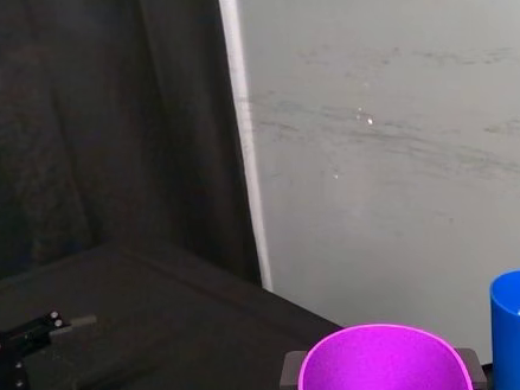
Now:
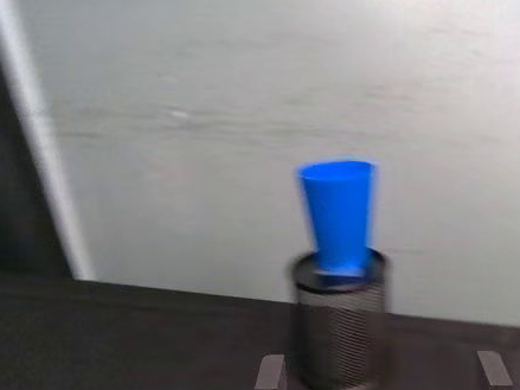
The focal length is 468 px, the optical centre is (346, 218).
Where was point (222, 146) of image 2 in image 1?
[407, 161]
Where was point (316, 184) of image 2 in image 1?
[508, 315]
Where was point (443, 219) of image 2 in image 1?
out of view
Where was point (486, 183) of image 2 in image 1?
out of view
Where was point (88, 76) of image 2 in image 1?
[291, 71]
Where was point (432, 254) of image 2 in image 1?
out of view
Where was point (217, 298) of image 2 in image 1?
hidden
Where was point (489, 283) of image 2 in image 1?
out of view
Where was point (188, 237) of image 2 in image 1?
[359, 241]
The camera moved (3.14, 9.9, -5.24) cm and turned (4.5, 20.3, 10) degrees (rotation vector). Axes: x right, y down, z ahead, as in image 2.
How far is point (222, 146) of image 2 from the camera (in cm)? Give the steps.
Same point in image 1: (407, 161)
Lens distortion: small
Corrected for the turn = (407, 161) rotated by (-4.5, -20.3, -10) degrees = (232, 202)
Parallax in y = 202 - 146 = 56 px
Pixels from centre = 202 - 218 = -16 px
Depth = (focal length × move down - pixels from centre × move ahead) / parallax = (468 × 9.9 - (-16) × (-5.24)) / 56 = (4633.2 - 83.84) / 56 = 4549.36 / 56 = 81.2 cm
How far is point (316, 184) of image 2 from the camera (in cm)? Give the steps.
Same point in image 1: (508, 315)
Lens distortion: small
Corrected for the turn = (508, 315) rotated by (-4.5, -20.3, -10) degrees = (355, 333)
Parallax in y = 333 - 184 = 149 px
Pixels from centre = 333 - 218 = 115 px
Depth = (focal length × move down - pixels from centre × move ahead) / parallax = (468 × 9.9 - 115 × (-5.24)) / 149 = (4633.2 - (-602.6)) / 149 = 5235.8 / 149 = 35.1 cm
